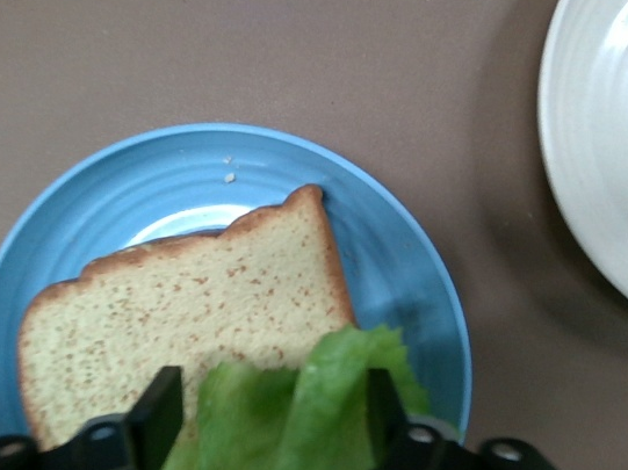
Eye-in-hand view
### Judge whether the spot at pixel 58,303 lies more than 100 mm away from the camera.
Yep

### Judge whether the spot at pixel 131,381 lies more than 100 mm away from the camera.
Yep

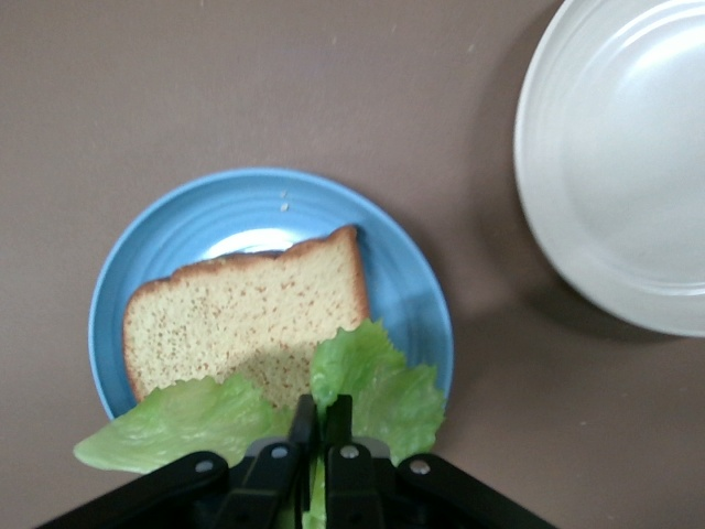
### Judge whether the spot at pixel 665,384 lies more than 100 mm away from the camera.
Yep

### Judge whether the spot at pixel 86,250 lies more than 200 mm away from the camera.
Yep

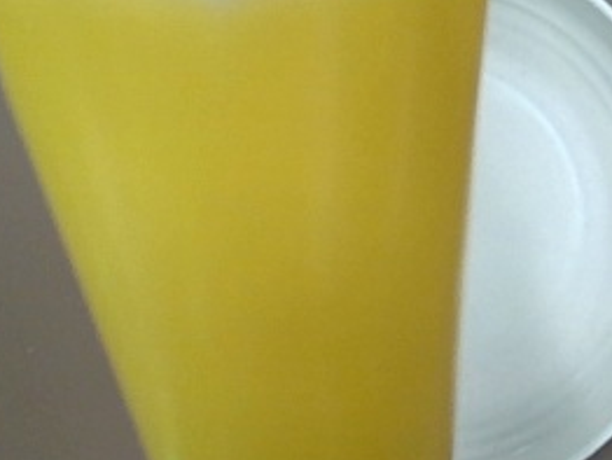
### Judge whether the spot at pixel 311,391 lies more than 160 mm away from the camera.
Nope

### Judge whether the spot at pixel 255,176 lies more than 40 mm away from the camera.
Yep

